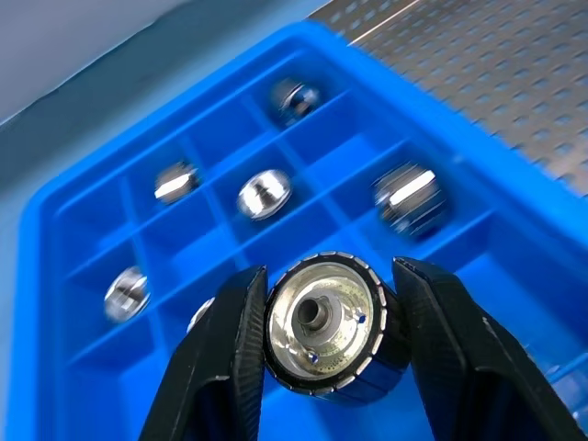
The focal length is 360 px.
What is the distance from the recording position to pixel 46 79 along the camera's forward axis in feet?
1.416

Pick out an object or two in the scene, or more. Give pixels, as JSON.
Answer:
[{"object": "shiny silver ring-shaped metal roller", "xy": [323, 325]}]

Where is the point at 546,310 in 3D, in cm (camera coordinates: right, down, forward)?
(10.4, 3.6, 14.8)

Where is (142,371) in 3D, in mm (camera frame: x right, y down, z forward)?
(-81, 79, 192)

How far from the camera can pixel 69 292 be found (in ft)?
0.668

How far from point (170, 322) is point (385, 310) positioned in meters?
0.128

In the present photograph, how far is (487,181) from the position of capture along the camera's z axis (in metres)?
0.134

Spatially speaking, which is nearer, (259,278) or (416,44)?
(259,278)

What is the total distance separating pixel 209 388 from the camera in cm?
6.3

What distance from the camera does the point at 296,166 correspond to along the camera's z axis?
0.684 feet

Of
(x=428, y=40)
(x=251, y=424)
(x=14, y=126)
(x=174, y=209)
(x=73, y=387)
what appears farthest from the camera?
(x=14, y=126)

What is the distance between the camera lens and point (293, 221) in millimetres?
182

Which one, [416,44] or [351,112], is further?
[416,44]

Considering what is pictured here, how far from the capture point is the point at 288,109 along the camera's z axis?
23.1 cm

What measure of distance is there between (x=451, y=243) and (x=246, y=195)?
0.112m

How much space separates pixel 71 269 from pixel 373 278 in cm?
19.6

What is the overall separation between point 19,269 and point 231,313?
0.617 feet

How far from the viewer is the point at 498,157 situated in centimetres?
13.4
